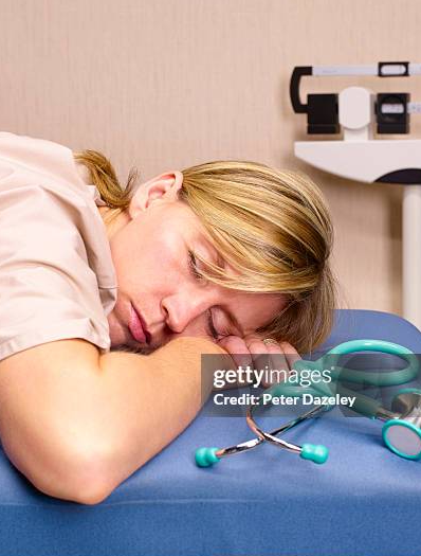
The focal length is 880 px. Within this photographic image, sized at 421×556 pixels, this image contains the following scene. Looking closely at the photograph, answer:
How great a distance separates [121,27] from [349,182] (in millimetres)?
603

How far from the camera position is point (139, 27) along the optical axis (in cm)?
192

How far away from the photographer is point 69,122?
77.5 inches

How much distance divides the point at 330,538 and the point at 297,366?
0.31 meters

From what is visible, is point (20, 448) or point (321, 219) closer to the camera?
point (20, 448)

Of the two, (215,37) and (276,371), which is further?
(215,37)

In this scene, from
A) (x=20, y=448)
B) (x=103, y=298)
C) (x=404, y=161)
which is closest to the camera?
(x=20, y=448)

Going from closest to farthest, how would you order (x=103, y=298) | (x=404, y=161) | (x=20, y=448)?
(x=20, y=448) < (x=103, y=298) < (x=404, y=161)

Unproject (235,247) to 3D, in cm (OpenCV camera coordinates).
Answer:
(3, -4, 107)

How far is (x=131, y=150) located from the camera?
1.97 metres

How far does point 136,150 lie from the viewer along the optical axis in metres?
1.96

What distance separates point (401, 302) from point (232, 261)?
3.21ft

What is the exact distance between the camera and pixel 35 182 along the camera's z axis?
0.97m

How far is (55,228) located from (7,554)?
328 millimetres

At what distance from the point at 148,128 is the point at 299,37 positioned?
0.38 meters

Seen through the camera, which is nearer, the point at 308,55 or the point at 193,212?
the point at 193,212

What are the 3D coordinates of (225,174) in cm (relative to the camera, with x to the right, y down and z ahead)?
(2, -14, 121)

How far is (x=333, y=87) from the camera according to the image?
6.16 feet

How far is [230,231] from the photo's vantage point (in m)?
1.08

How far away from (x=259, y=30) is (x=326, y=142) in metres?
0.33

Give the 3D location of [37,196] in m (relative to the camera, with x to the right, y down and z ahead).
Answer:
(-0.18, -0.09, 0.95)

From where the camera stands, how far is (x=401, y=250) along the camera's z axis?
1.95 meters

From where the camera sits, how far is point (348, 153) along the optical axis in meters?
1.73
